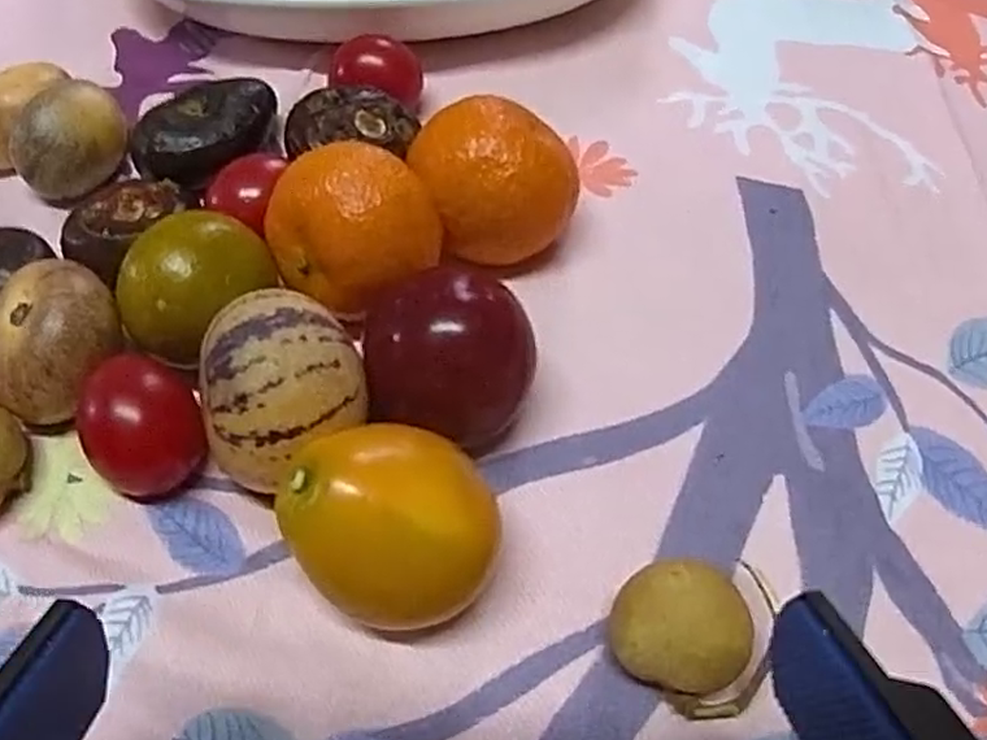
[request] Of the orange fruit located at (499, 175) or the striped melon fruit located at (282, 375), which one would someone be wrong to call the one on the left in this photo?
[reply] The orange fruit
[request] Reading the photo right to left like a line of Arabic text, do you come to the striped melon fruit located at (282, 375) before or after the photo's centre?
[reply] After
